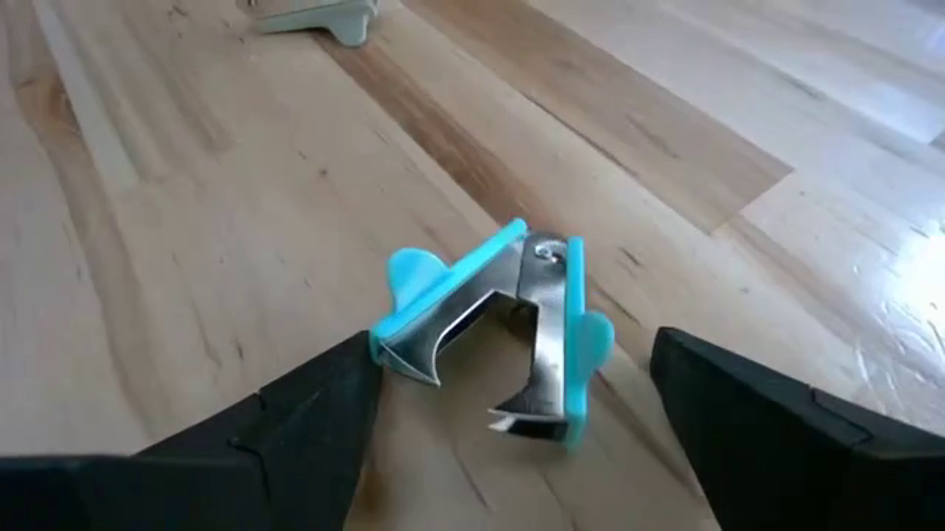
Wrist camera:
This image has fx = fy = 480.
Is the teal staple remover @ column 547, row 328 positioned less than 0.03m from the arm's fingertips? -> yep
